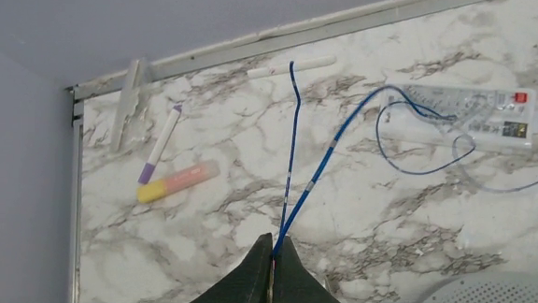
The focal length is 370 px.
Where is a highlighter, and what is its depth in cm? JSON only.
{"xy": [194, 175], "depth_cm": 49.6}
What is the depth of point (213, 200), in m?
0.495
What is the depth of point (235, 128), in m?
0.511
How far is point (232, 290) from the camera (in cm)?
8.8
